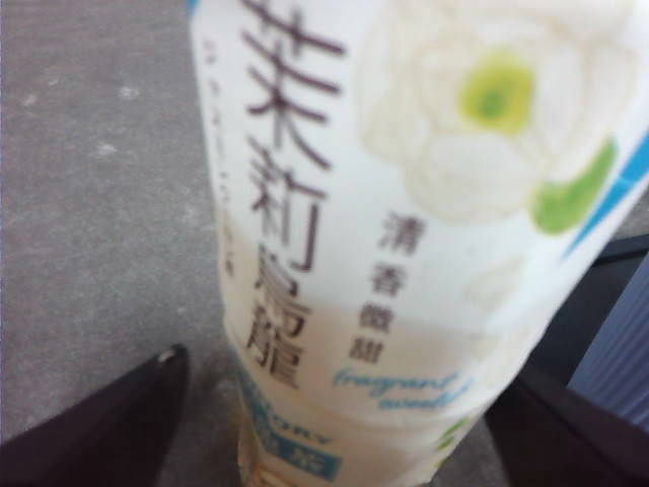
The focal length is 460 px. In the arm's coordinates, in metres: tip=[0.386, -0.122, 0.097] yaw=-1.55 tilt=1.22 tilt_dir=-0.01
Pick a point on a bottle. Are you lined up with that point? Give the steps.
Bottle: at (406, 255)
Spot straight below the gripper: (323, 471)
Offset right in the image: about 0.003 m
Offset up in the image: about -0.036 m (measured parallel to the ground, though from here the point appears above the landing spot)
Image right, in the arm's axes = (cos(yaw), sin(yaw)) = (cos(-1.55), sin(-1.55)) = (0.021, -1.000)
Image up, in the arm's axes = (-sin(yaw), cos(yaw)) = (1.000, 0.021)
Move = offset right * image right + offset up * image up = 0.003 * (0.021, -1.000) + (-0.036) * (1.000, 0.021) = (-0.036, -0.004) m
Target = tip + move = (0.386, -0.122) + (-0.036, -0.004) = (0.350, -0.126) m
Length of the move = sqrt((-0.036)^2 + (-0.004)^2) = 0.036 m
Lined up (within 0.02 m)? 0.036 >= 0.02, so no
